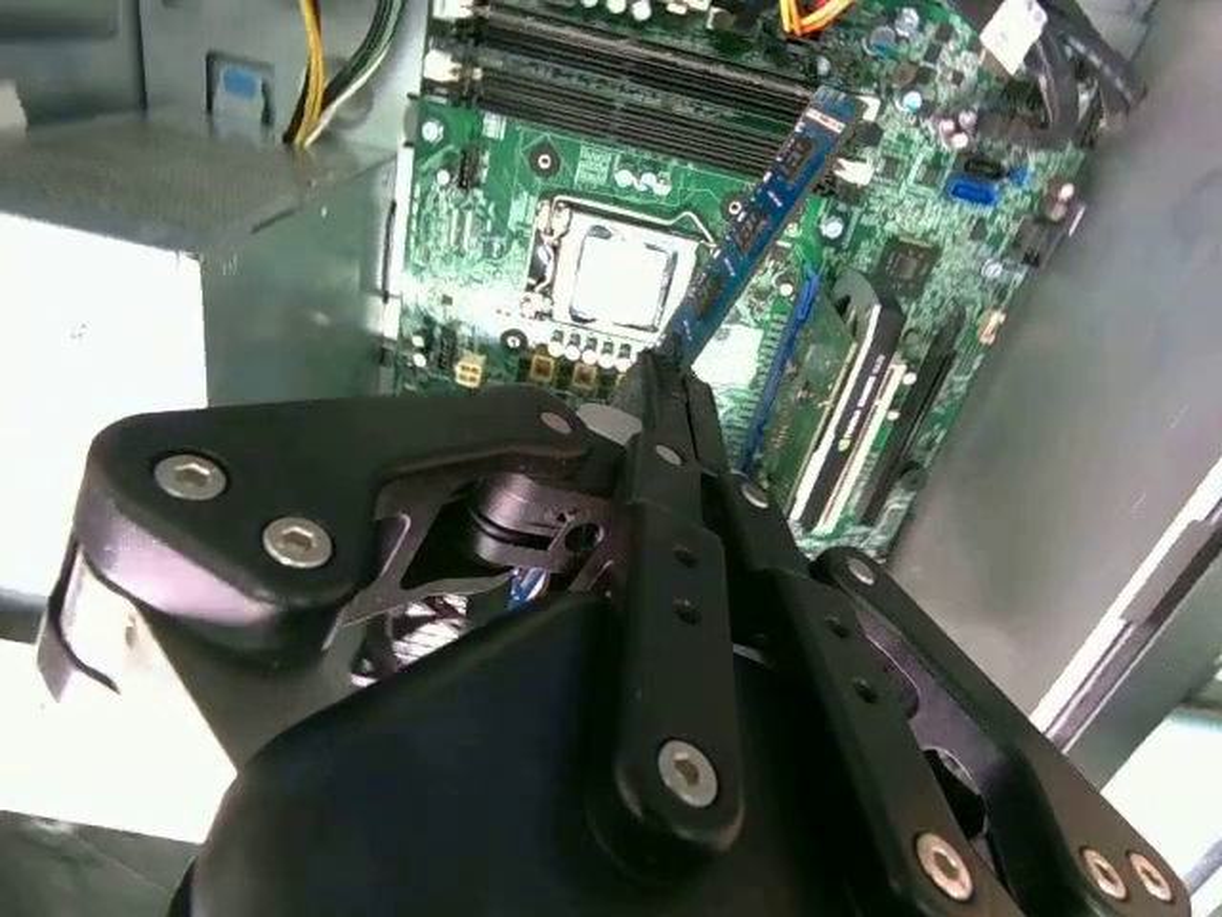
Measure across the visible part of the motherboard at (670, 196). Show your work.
Actual span ≈ 24.4 cm
Edges: (423, 98), (1001, 327)
Span in the image = √((1001 - 423)² + (327 - 98)²) = 622 px
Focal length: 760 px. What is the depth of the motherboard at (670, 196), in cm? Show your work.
Distance = focal length · actual span / span in the image = 760 · 24.4 / 622 = 29.8 cm
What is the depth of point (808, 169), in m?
0.172
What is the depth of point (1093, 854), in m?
0.080
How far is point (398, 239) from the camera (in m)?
0.311
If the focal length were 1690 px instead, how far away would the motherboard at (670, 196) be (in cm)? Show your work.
Distance = focal length · actual span / span in the image = 1690 · 24.4 / 622 = 66.3 cm
